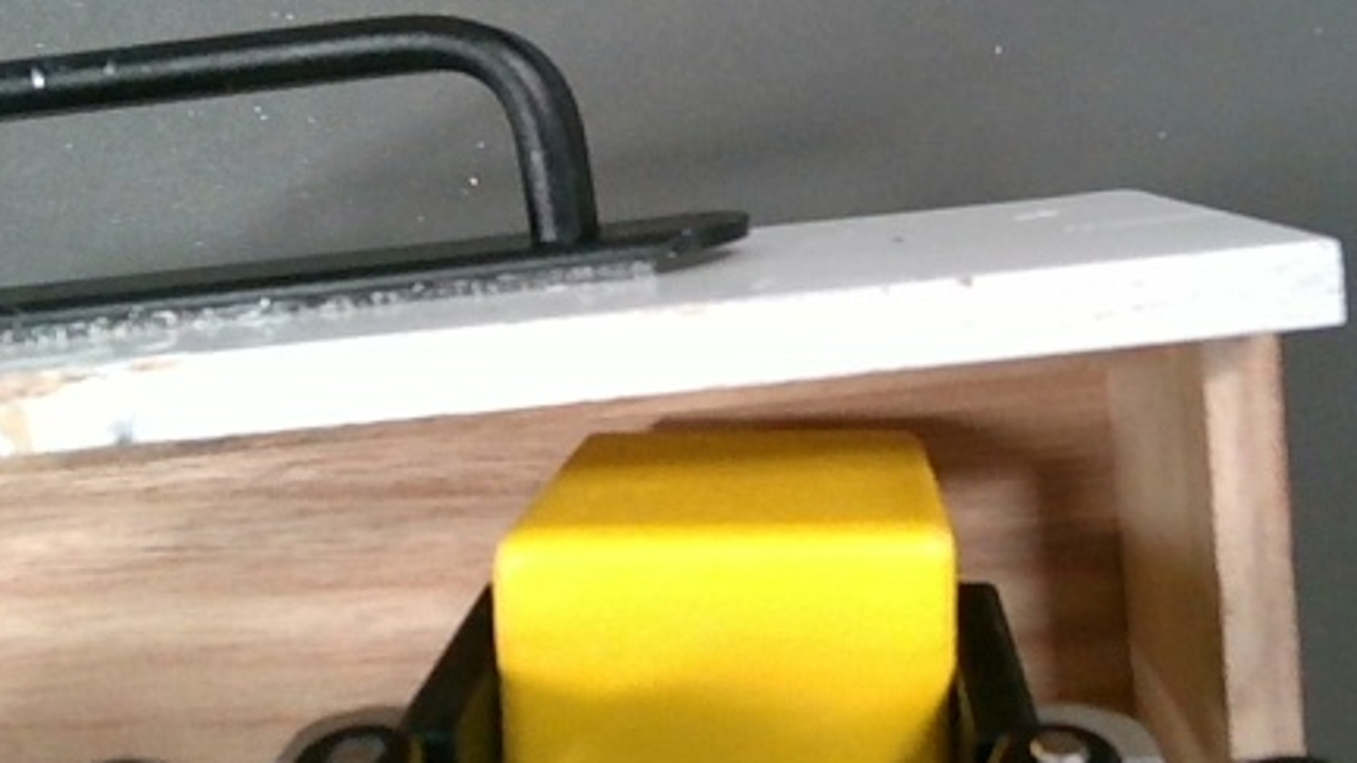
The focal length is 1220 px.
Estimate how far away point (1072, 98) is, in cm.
30.5
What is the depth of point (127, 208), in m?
0.304
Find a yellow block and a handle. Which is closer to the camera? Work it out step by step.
Yellow block: pixel (727, 604), depth ≈ 12.5 cm
Handle: pixel (403, 42), depth ≈ 15.5 cm
Comparison: 12.5 < 15.5
Closer to the camera: yellow block
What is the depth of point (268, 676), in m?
0.198
